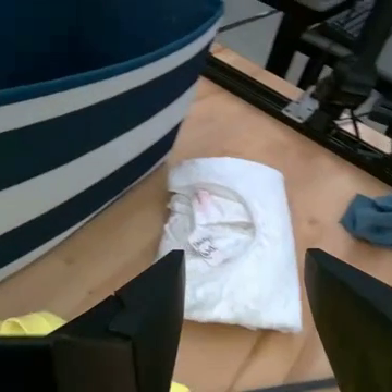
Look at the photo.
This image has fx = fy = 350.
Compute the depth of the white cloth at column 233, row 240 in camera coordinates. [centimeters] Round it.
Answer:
45 centimeters.
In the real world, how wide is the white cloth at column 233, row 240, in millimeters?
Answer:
Best guess: 184 millimeters.
